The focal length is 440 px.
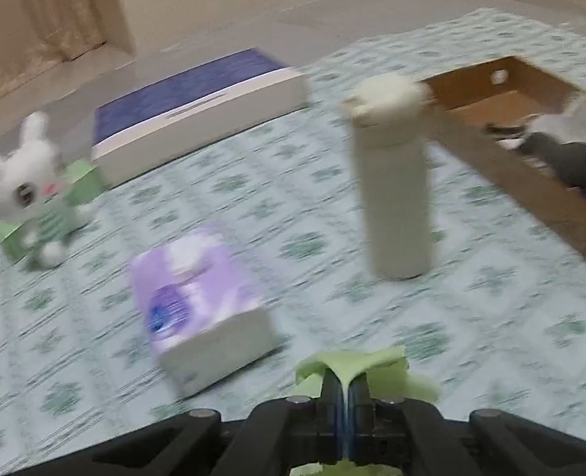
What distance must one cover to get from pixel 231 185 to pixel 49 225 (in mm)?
255

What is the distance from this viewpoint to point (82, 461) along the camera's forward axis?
67 millimetres

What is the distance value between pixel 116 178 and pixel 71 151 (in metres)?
0.23

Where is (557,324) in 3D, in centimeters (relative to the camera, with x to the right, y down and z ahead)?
(22.3, 7.1, 32.0)

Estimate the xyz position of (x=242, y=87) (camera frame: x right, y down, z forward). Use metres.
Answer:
(-0.085, -0.244, 0.684)

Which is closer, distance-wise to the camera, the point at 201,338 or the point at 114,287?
the point at 201,338

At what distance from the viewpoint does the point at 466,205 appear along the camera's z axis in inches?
17.97

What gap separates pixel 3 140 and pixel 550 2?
172.6 centimetres

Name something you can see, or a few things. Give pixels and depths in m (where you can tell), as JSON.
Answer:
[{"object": "green cloth", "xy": [358, 365]}, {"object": "cardboard box", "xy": [548, 194], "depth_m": 0.378}]

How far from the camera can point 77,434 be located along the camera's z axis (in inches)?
13.22

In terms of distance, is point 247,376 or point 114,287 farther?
point 114,287

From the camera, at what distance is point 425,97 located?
0.32 metres

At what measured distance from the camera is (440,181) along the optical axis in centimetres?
49.7

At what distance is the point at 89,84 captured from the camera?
117.7cm

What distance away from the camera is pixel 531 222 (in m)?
0.42

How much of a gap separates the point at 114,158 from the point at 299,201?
0.31 m

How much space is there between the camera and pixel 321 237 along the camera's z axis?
1.540ft

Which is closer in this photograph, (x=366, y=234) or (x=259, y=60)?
(x=366, y=234)
